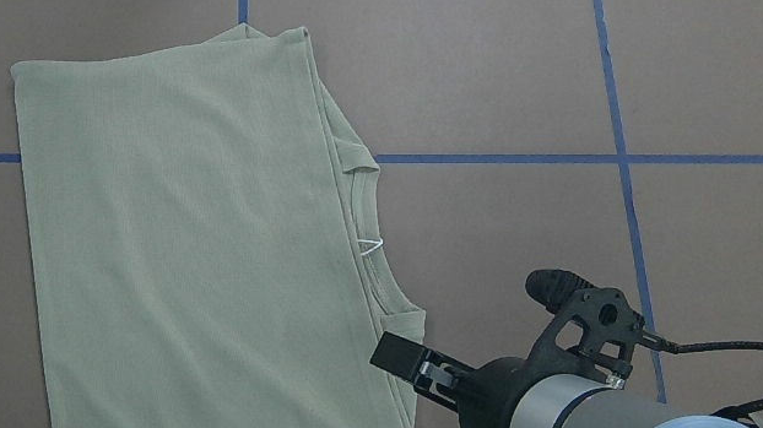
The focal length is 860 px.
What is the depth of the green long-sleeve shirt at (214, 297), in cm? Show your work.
Edge pixels: (39, 316), (388, 278)
Real size ≈ 34.1 cm
Apparent size = √((388 − 39)² + (316 − 278)²) = 351 px
Depth = focal length × real size ÷ apparent size = 860 × 34.1 ÷ 351 = 83.5 cm
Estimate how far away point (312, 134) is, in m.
0.90
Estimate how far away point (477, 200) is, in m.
0.89
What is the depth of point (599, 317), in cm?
55.8
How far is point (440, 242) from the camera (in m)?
0.87
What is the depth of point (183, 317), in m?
0.83
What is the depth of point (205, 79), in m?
0.92
